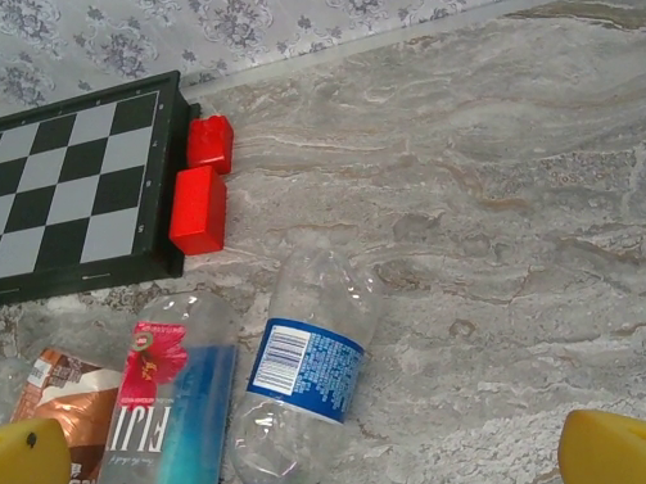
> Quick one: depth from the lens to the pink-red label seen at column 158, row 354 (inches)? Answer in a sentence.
The pink-red label seen at column 158, row 354 sits 11 inches from the camera.
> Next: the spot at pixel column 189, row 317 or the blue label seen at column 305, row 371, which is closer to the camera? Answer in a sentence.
In the depth comparison of the spot at pixel column 189, row 317 and the blue label seen at column 305, row 371, the closer one is the blue label seen at column 305, row 371.
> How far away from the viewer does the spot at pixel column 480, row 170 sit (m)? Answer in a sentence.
In camera coordinates, the spot at pixel column 480, row 170 has a depth of 0.35 meters.
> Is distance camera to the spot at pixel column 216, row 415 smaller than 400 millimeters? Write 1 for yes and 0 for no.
1
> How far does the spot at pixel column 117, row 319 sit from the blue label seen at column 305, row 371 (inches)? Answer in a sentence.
The estimated distance from the spot at pixel column 117, row 319 to the blue label seen at column 305, row 371 is 7 inches.
